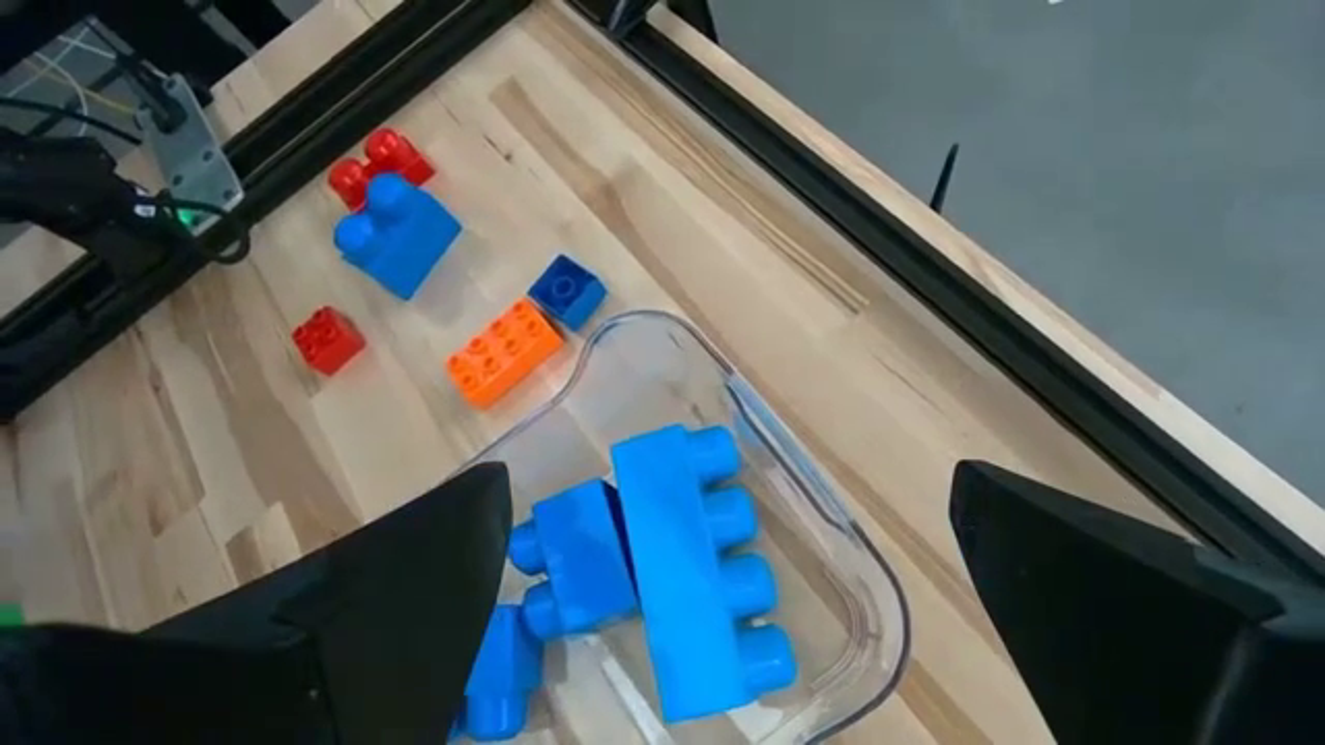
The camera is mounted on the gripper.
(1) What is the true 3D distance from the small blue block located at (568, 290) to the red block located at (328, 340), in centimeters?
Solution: approx. 17 centimeters
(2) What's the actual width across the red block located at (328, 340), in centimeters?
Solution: approx. 4 centimeters
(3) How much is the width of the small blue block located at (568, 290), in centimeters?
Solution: approx. 4 centimeters
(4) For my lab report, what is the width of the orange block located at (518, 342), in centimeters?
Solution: approx. 4 centimeters
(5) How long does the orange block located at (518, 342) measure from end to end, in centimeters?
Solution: approx. 6 centimeters
